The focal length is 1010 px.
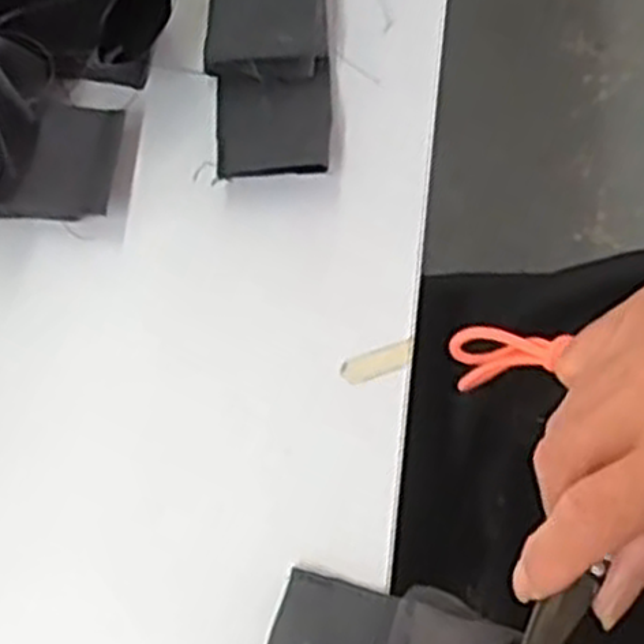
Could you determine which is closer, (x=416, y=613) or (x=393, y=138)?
(x=416, y=613)

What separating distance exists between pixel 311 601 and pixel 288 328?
0.322 feet

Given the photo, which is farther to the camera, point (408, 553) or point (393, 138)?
point (408, 553)

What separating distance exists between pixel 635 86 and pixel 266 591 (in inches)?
42.90

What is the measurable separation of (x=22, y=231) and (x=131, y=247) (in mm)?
43

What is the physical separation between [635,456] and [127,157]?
0.233 m

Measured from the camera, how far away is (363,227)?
38.7 centimetres

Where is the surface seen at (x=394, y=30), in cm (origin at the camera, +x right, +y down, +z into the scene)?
(3.0, -11.9, 40.9)

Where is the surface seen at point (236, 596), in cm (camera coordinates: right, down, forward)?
(-2.9, 9.4, 34.8)

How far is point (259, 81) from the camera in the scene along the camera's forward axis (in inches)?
15.58

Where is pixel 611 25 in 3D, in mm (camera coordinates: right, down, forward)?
(381, -390, 1308)

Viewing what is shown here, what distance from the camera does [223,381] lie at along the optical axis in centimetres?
37.0

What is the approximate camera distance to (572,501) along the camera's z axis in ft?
0.810

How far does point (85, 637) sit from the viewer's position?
1.127ft

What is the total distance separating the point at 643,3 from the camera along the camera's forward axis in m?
1.319

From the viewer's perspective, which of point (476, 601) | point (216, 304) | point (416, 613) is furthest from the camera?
point (476, 601)

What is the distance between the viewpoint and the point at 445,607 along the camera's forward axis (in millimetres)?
329

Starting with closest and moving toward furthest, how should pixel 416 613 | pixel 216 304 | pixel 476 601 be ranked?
pixel 416 613 → pixel 216 304 → pixel 476 601

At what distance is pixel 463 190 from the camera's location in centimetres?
120.2

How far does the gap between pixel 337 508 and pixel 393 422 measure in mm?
37

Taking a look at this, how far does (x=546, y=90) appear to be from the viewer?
1.268m

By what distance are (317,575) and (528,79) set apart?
1.038 m

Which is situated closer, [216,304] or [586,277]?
[216,304]
